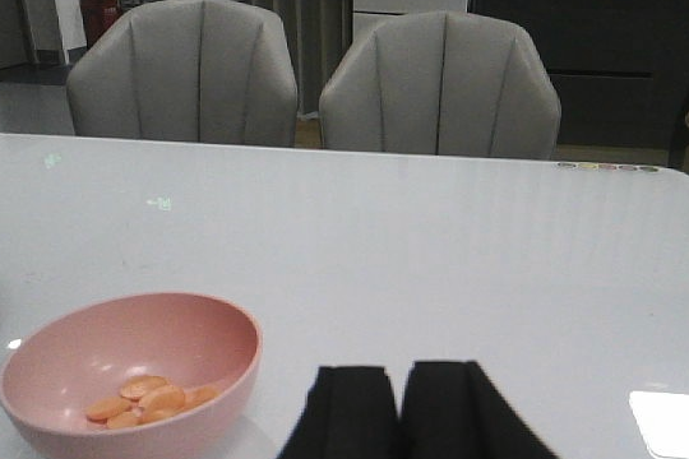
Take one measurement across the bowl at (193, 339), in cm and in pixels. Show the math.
True span ≈ 12.7 cm
Opposite edges: (10, 417), (258, 355)
Span in the image = √((258 − 10)² + (417 − 355)²) = 256 px
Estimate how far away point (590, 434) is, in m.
0.383
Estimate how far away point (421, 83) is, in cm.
131.6
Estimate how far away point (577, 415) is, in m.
0.399
